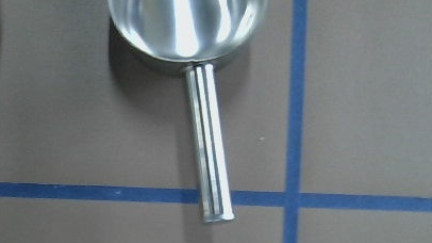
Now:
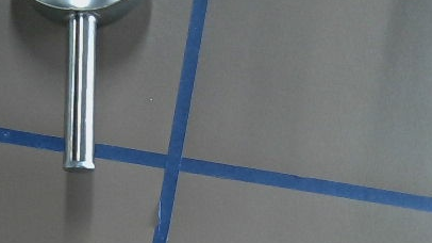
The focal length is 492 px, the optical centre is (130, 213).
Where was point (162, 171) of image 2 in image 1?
[281, 209]
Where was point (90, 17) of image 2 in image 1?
[208, 66]
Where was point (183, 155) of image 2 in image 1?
[301, 190]
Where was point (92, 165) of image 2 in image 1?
[231, 216]
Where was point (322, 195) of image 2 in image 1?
out of view
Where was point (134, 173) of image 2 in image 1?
[253, 215]
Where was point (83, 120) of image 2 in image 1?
[217, 173]
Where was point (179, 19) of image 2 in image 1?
[279, 55]
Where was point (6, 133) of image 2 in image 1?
[118, 191]
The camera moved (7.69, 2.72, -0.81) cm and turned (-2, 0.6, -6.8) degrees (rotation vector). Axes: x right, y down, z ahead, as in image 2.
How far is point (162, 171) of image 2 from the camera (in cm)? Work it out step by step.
In image 1: (281, 209)
Lens distortion: small
With the camera's turn undone = (281, 209) rotated by (2, -0.6, 6.8) degrees = (276, 209)
Shift in x = 276 - 162 = 114 px
Pixels from centre = 276 - 130 = 146 px
Depth = (focal length * move right - pixels from centre * move ahead) / shift = (492 * 7.69 - 146 * (-0.81)) / 114 = (3783.48 - (-118.26)) / 114 = 3901.74 / 114 = 34.2 cm
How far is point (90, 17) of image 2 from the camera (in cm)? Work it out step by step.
In image 1: (208, 66)
Lens distortion: small
With the camera's turn undone = (208, 66) rotated by (2, -0.6, 6.8) degrees = (222, 58)
Shift in x = 222 - 90 = 132 px
Pixels from centre = 222 - 130 = 92 px
Depth = (focal length * move right - pixels from centre * move ahead) / shift = (492 * 7.69 - 92 * (-0.81)) / 132 = (3783.48 - (-74.52)) / 132 = 3858 / 132 = 29.2 cm
